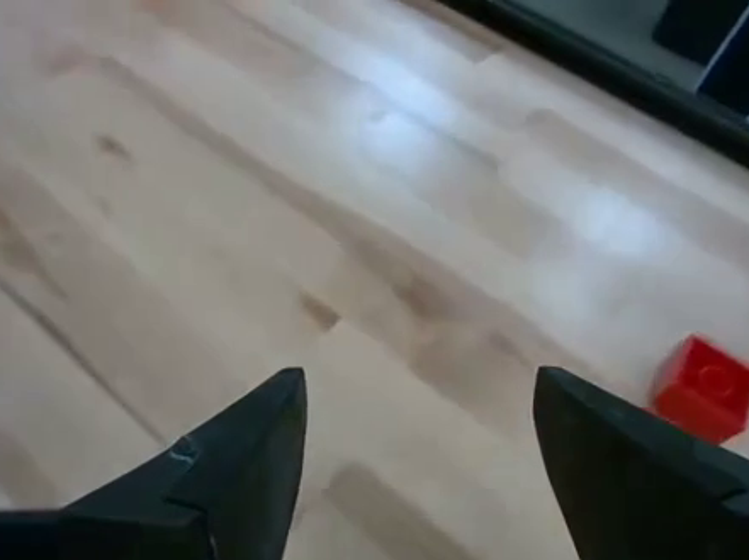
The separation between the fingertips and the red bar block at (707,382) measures 172 millimeters.
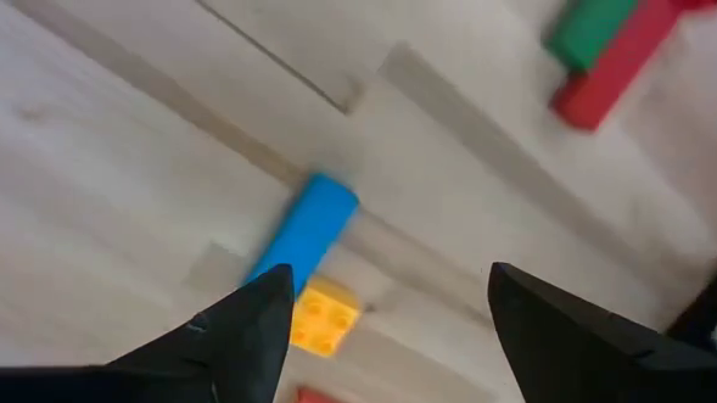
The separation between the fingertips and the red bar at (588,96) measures 154 millimeters.
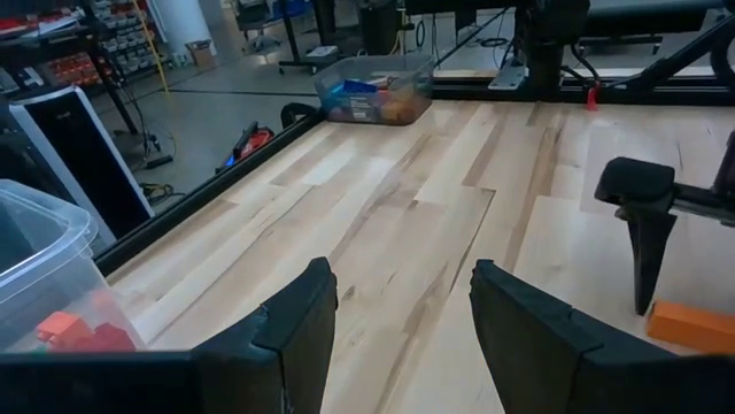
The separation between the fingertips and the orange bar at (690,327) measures 246 millimeters.
